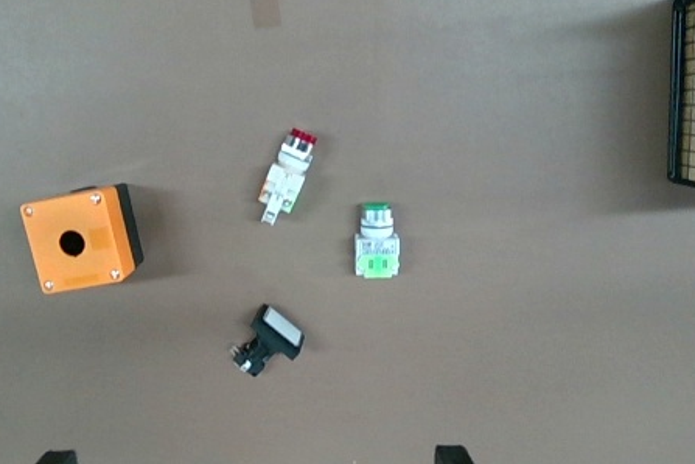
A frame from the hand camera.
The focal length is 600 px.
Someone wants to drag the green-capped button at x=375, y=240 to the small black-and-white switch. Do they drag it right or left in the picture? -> Left.
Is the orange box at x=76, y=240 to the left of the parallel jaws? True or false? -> True.
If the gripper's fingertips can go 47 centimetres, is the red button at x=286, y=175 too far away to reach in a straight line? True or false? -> False.
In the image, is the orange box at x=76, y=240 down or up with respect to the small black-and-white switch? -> Up.
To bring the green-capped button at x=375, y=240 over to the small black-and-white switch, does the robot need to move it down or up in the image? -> Down.
